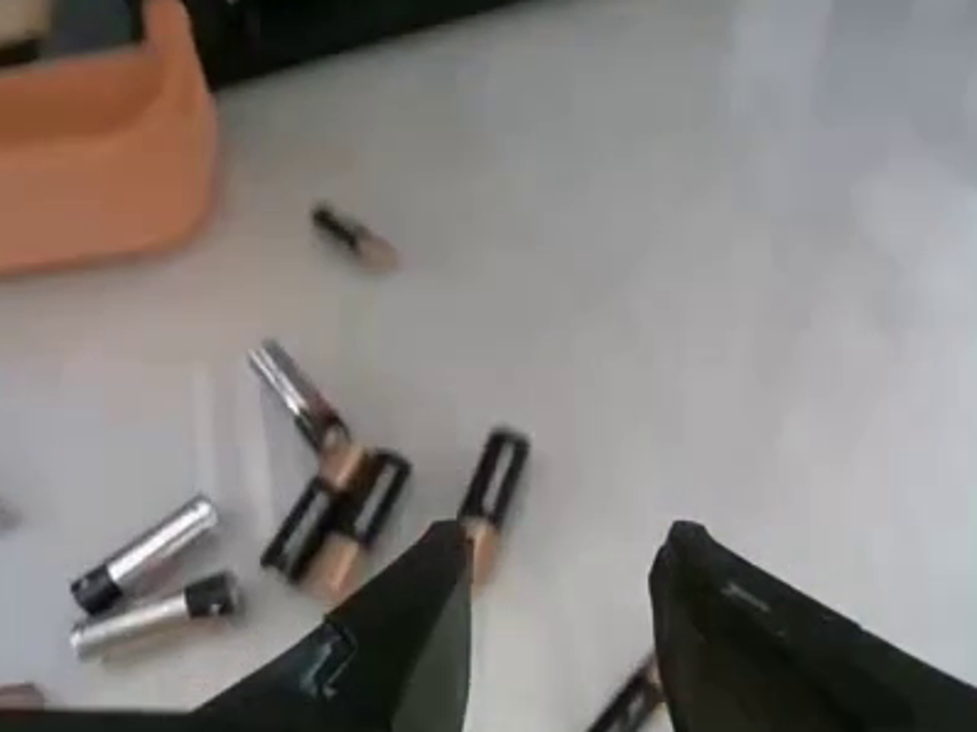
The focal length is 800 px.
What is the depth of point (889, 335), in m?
0.261
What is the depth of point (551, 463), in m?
0.255
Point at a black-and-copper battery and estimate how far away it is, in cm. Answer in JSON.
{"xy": [376, 490], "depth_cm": 24.5}
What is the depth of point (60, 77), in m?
0.362
